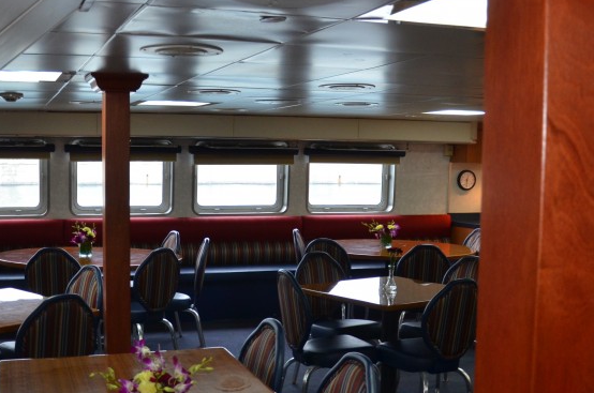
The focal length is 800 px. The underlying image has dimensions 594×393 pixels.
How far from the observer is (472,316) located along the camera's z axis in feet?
16.3

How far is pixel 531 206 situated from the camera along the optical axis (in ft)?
4.41

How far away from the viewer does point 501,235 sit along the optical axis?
141 cm

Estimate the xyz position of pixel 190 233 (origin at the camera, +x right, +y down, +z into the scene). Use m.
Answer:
(-1.26, 0.44, 9.39)

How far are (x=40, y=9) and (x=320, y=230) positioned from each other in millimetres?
7581

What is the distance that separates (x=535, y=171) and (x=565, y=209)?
80 mm

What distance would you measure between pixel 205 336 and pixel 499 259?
22.2 ft

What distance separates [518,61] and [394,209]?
932cm

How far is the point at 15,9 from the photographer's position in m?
2.23

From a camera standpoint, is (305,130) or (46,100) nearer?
(46,100)

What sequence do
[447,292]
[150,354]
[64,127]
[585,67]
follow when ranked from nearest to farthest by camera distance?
[585,67] < [150,354] < [447,292] < [64,127]

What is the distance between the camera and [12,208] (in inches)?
358

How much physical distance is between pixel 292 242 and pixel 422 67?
522 centimetres

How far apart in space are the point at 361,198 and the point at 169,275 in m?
4.38

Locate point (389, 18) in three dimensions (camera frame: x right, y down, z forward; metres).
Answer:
(0.37, -0.72, 3.30)

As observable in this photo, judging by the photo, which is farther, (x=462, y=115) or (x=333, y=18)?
(x=462, y=115)

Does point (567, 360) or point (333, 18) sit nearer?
point (567, 360)

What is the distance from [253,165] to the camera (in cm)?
994

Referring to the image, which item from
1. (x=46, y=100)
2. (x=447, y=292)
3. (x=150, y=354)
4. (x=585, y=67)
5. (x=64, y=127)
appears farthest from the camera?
(x=64, y=127)

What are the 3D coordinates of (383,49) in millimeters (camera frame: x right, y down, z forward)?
(440, -749, 4160)

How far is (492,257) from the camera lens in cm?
143

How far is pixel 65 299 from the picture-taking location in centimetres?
430

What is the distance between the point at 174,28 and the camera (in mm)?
3566
